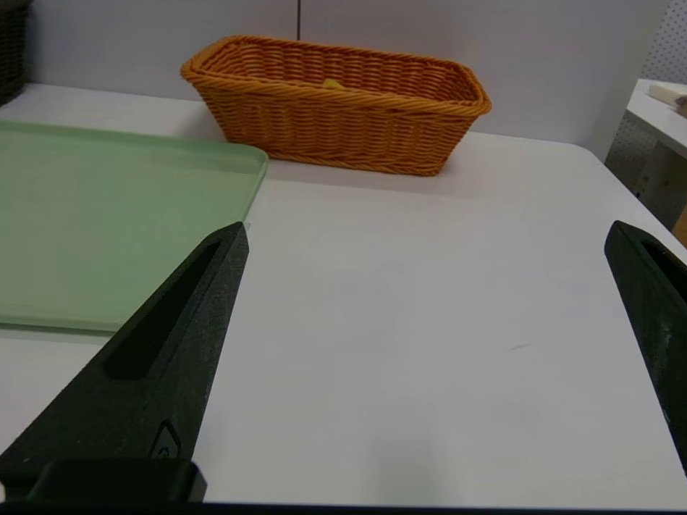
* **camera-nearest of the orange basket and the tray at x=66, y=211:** the tray
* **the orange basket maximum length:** 252 mm
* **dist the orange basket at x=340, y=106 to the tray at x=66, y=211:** 238 mm
